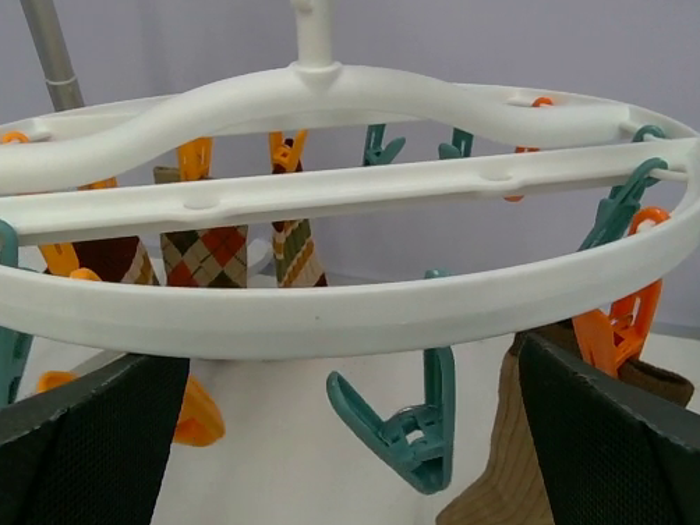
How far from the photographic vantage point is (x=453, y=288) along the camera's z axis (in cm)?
12.6

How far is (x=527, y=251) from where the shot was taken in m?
0.629

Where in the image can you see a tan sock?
(515,517)

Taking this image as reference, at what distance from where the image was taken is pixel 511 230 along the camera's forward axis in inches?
24.17

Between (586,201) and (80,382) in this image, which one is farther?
(586,201)

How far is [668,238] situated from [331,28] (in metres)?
0.161

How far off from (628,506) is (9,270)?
0.454 ft

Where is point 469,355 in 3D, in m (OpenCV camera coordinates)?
(0.133, 0.104, 0.603)

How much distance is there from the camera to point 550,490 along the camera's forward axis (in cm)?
12.3

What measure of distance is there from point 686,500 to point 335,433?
0.480 m

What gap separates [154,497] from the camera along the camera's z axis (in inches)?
4.96

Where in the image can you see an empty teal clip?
(407, 428)

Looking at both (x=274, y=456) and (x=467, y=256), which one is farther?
(x=467, y=256)

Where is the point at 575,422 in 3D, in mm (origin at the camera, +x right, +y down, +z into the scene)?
(46, 33, 109)

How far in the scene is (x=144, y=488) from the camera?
12.0 cm

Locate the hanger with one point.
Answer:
(318, 312)

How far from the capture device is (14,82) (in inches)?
23.84

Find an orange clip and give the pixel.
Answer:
[618, 326]

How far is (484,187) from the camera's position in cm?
19.0

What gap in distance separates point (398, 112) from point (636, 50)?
0.330 m

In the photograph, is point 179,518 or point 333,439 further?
point 333,439
